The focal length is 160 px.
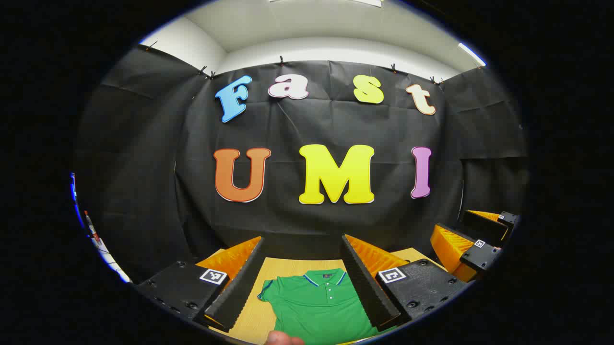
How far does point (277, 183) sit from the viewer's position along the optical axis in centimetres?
66.0

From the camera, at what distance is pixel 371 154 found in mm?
635

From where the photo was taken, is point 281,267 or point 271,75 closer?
point 281,267

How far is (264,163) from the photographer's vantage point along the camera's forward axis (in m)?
0.672

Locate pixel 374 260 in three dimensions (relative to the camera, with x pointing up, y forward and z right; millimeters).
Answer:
(-72, 90, 51)

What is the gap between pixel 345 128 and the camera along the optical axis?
64.9 cm

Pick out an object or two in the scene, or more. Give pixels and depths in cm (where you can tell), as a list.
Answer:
- table [288, 263]: 60.9 cm
- shirt [316, 306]

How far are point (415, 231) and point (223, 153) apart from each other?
1073mm

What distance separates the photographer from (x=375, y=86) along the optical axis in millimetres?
659

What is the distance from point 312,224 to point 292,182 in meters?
0.225

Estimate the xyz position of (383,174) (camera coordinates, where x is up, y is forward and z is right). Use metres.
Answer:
(0.011, 0.633, 0.354)

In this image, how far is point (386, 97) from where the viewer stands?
0.652 meters

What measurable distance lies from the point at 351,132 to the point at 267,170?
1.399 feet

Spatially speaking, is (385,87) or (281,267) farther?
(385,87)

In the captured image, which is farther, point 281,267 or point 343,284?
point 281,267

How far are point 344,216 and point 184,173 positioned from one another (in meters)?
0.825

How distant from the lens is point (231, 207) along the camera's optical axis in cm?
65.3

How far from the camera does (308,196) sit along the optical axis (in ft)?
2.091
